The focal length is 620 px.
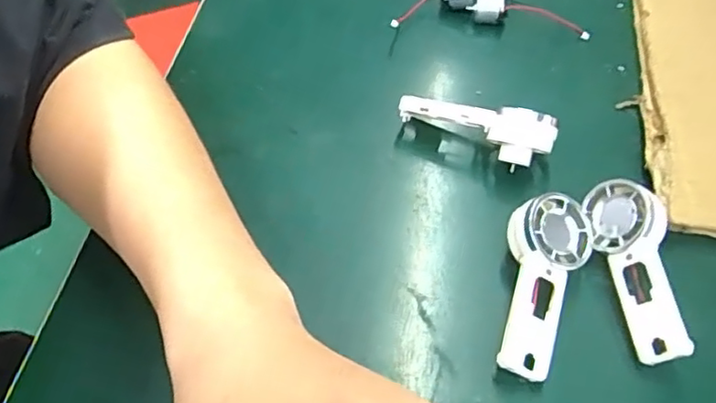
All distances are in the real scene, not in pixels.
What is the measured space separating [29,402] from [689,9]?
478mm

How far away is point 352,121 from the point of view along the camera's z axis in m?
0.394

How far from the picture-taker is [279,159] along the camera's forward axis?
14.70 inches

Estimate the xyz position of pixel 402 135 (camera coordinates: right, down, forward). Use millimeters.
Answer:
(28, -42, 396)

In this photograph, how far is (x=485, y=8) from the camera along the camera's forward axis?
1.475ft

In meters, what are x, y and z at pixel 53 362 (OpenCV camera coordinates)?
(-0.145, 0.076, 0.294)

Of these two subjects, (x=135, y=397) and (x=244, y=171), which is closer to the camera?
(x=135, y=397)

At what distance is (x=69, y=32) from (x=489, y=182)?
249 millimetres

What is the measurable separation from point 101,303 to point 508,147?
0.763 feet

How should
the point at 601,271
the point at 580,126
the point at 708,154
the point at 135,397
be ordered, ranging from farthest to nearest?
1. the point at 580,126
2. the point at 708,154
3. the point at 601,271
4. the point at 135,397

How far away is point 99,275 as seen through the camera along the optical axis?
314 millimetres

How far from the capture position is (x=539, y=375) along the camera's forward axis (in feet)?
0.932

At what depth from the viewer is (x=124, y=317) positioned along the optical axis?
0.998 ft

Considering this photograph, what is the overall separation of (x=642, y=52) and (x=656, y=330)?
220 mm

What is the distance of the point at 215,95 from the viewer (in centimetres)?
39.4

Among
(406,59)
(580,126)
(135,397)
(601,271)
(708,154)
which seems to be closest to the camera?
(135,397)

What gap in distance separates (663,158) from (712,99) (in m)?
0.067

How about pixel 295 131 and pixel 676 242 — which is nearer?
pixel 676 242

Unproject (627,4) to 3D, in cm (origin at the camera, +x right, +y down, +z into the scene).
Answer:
(20.5, -15.0, 47.0)

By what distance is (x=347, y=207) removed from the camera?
1.162 ft

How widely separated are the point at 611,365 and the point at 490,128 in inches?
5.58

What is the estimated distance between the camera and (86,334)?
0.301m

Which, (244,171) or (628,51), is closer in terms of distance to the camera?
(244,171)
